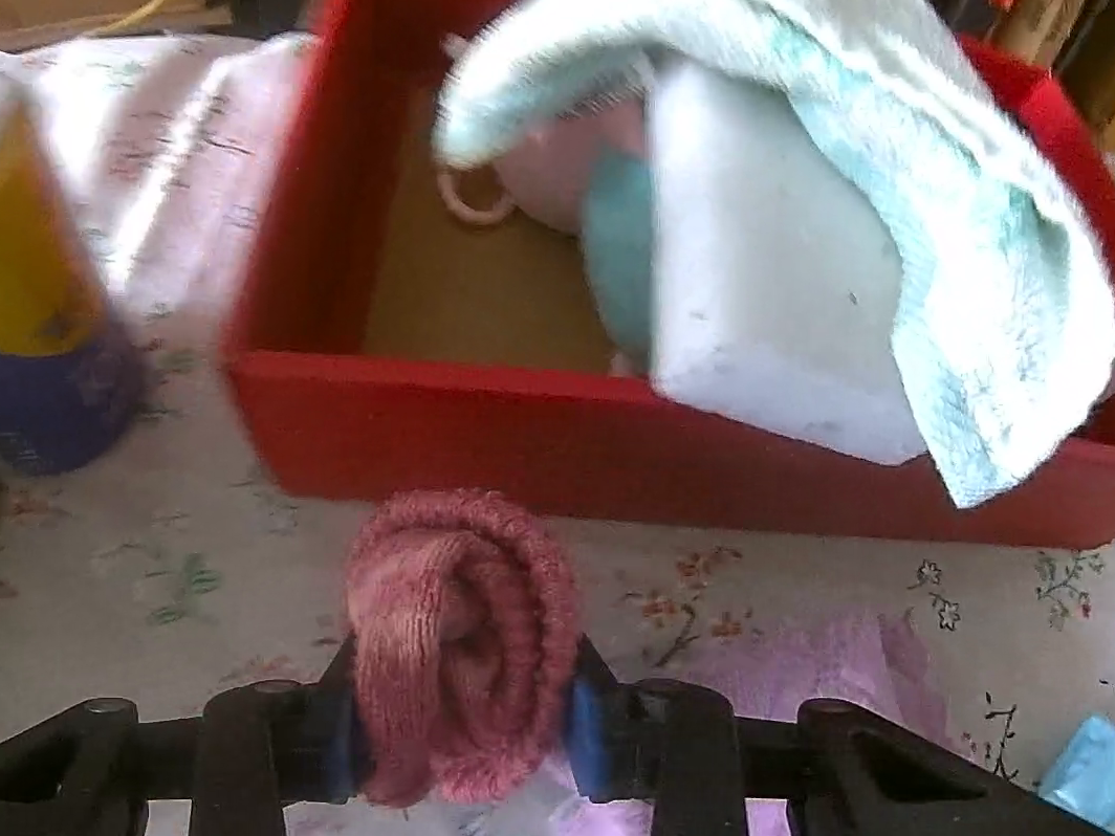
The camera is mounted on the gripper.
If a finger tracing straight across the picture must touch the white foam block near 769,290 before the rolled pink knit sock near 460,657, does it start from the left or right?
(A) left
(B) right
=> B
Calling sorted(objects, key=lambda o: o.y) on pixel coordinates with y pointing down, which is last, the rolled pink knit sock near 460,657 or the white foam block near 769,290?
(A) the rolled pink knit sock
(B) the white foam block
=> A
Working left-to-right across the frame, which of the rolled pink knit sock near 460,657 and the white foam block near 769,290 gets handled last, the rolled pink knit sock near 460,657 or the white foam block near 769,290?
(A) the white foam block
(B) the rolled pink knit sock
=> A
